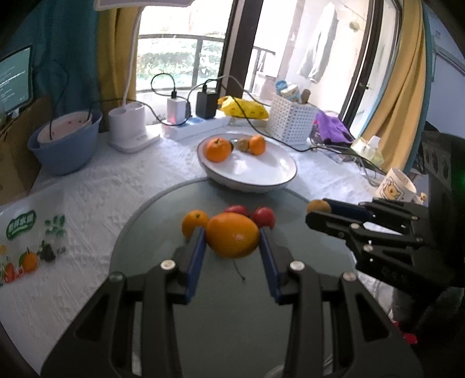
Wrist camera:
object width the large orange at (231, 234)	3.5 centimetres
the large orange at (231, 234) vs the white plate at (244, 172) farther	the white plate
the white plate at (244, 172) to the large orange at (231, 234) straight line	20.8 centimetres
